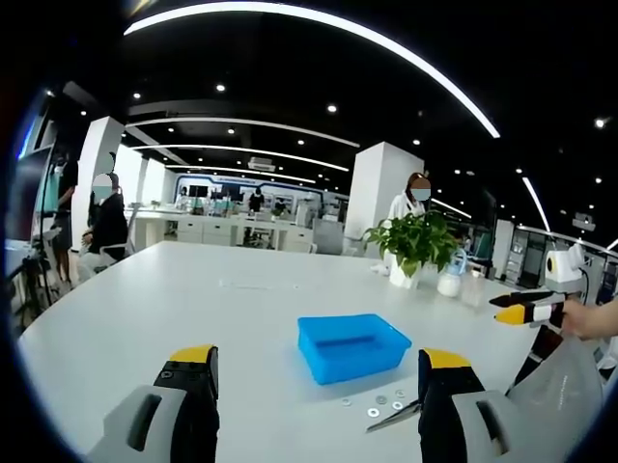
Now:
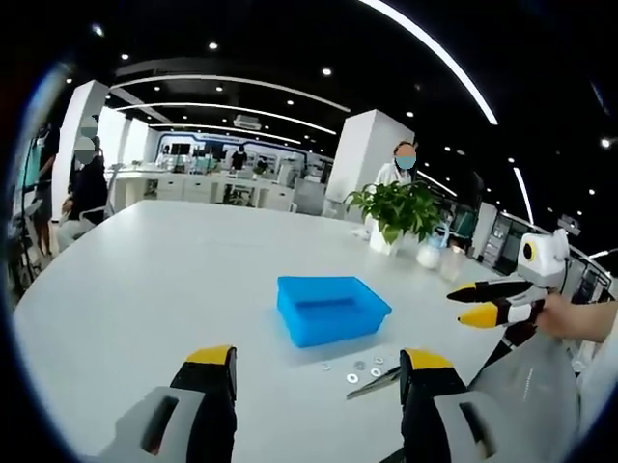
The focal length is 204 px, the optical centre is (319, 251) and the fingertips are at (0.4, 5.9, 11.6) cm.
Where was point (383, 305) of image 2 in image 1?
[404, 339]
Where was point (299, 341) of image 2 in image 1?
[321, 379]
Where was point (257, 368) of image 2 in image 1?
[277, 404]
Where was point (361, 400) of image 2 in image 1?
[382, 432]
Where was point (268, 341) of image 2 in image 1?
[289, 379]
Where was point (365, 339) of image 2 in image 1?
[386, 374]
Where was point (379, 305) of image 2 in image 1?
[400, 339]
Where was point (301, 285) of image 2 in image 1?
[322, 325]
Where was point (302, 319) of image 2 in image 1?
[323, 358]
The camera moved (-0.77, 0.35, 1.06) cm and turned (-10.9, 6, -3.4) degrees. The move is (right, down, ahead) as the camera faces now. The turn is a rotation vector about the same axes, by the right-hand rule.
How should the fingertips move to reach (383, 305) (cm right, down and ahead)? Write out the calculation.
Same point in image 1: (404, 339)
Lens distortion: too large to triangulate
Estimated depth ≈ 33.8 cm
Right of the camera ≈ 11.3 cm
Down from the camera ≈ 9.6 cm
From the fingertips = (right, down, depth) - fingertips = (11.3, 9.6, 33.8) - (0.4, 5.9, 11.6) = (10.9, 3.7, 22.2) cm
Between the fingers? no
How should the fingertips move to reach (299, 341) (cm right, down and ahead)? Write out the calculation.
Same point in image 1: (321, 379)
Lens distortion: too large to triangulate
Estimated depth ≈ 26.2 cm
Right of the camera ≈ -2.8 cm
Down from the camera ≈ 12.6 cm
From the fingertips = (right, down, depth) - fingertips = (-2.8, 12.6, 26.2) - (0.4, 5.9, 11.6) = (-3.2, 6.7, 14.6) cm
Between the fingers? no
